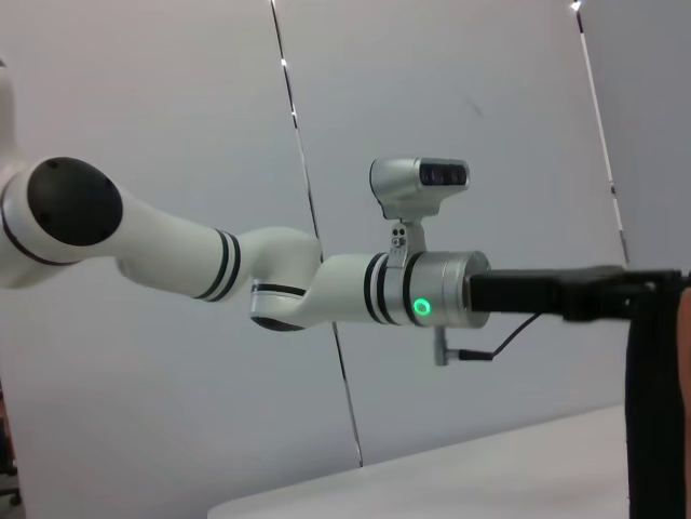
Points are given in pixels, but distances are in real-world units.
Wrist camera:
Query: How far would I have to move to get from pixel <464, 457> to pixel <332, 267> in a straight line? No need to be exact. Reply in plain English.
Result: Looks like 36 centimetres.
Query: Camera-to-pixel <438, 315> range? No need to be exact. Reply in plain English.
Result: Maybe 50 centimetres.
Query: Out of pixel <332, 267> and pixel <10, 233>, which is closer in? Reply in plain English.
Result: The closer one is pixel <10, 233>.
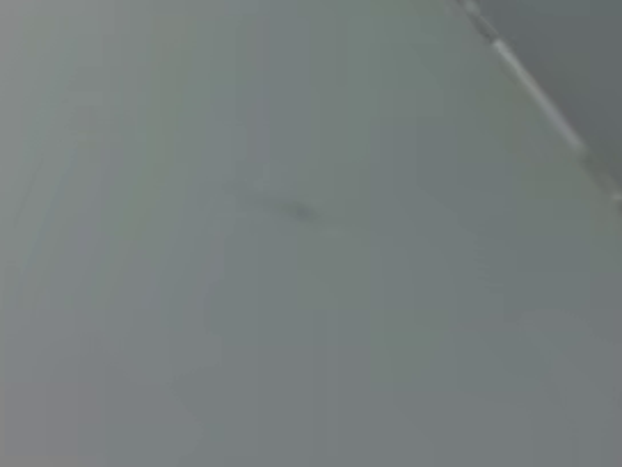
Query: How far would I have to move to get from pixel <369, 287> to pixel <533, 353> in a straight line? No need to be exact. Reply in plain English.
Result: Looks like 11 centimetres.
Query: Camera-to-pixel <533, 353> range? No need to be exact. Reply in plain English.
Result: Maybe 86 centimetres.
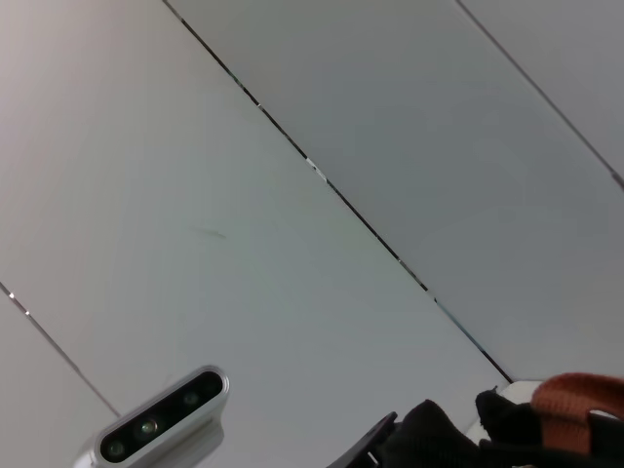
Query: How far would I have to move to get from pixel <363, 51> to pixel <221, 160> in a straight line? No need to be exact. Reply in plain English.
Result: Looks like 29 centimetres.
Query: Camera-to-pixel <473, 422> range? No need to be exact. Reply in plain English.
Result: Maybe 83 centimetres.
